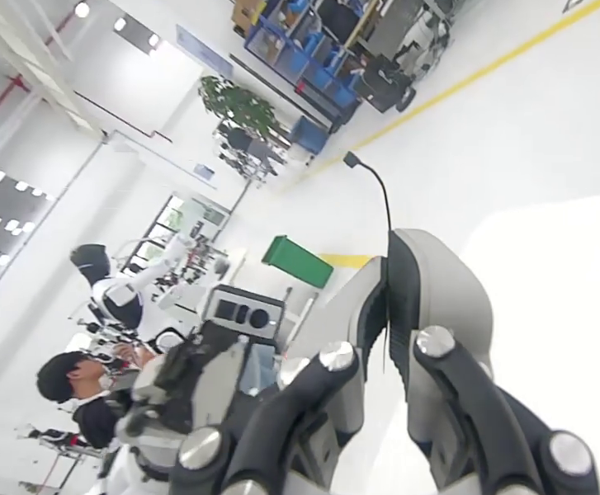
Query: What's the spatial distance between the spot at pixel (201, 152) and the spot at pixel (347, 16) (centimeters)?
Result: Roughly 348.3 cm in a straight line.
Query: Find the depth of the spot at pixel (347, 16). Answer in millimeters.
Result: 3857 mm or so.
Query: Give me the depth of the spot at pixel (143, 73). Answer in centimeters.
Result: Roughly 642.9 cm.
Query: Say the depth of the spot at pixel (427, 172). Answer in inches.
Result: Approximately 89.0 in.
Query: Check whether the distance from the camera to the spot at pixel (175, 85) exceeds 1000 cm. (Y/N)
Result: N
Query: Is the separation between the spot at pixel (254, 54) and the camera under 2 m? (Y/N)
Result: N
